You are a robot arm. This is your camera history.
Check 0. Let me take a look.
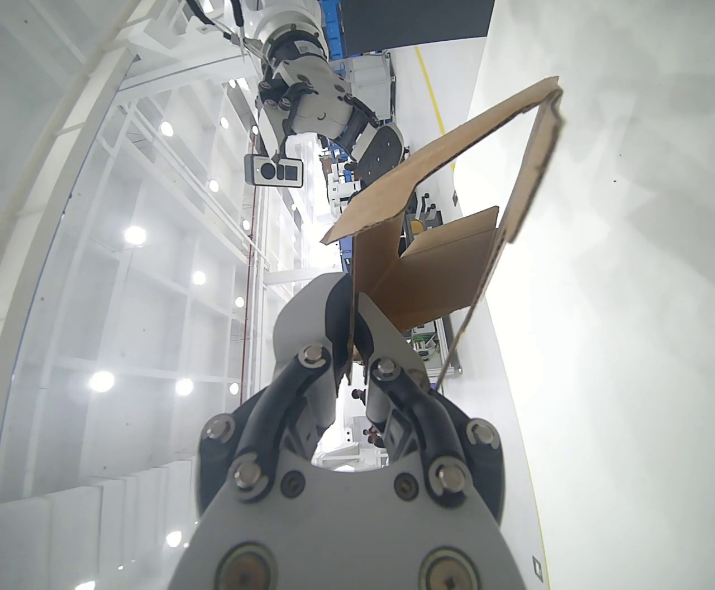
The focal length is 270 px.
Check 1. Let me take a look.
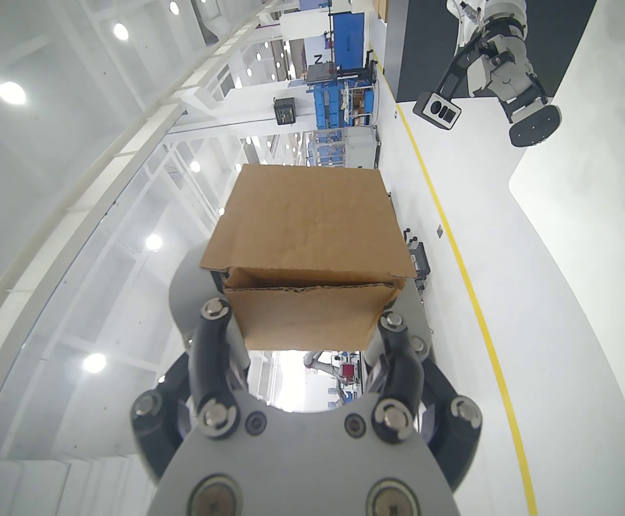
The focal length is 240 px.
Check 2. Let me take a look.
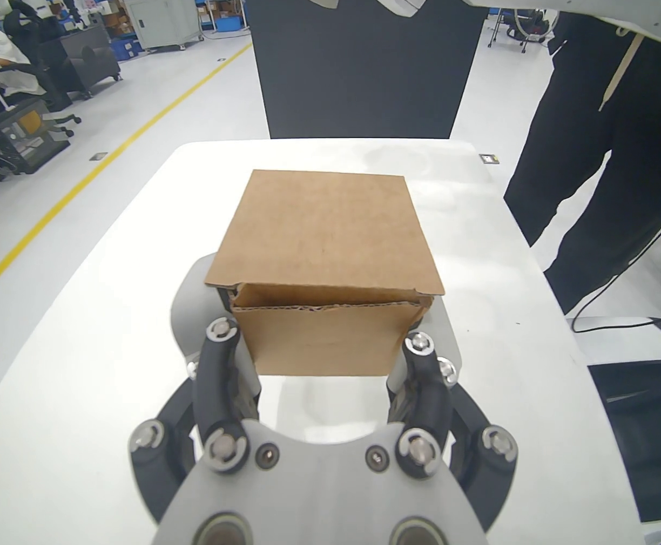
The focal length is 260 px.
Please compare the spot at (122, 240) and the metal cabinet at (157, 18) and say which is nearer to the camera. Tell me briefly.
The spot at (122, 240) is closest.
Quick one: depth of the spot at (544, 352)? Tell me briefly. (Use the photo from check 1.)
Around 1.23 meters.
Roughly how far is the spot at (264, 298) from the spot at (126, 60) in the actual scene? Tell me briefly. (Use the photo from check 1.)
Around 7.78 meters, point to point.
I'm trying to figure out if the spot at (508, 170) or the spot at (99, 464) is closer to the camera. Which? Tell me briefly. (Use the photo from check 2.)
Should be the spot at (99, 464).
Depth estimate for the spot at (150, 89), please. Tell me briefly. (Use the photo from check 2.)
It's roughly 2.91 meters from the lens.
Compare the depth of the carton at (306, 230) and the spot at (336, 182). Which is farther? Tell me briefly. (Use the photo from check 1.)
Looks like the spot at (336, 182).
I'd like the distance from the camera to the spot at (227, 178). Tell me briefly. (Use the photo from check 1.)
It's 7.69 meters away.
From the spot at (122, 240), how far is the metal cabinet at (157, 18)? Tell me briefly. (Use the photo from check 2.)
Around 5.94 meters, point to point.
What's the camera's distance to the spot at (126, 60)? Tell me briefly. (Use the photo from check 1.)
The camera is 4.87 meters from the spot at (126, 60).
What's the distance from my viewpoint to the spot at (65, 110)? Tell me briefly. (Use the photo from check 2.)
Approximately 2.67 meters.
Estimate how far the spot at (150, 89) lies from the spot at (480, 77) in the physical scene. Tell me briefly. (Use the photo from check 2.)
3.91 meters or so.
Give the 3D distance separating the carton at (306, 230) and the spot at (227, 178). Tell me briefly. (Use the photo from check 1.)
It's about 8.46 meters.
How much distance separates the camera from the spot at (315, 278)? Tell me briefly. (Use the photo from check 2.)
The camera is 0.10 meters from the spot at (315, 278).
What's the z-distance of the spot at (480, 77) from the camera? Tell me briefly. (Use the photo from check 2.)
Roughly 2.92 meters from the viewpoint.
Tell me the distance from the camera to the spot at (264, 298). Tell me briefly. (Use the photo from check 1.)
I'd say 0.10 meters.
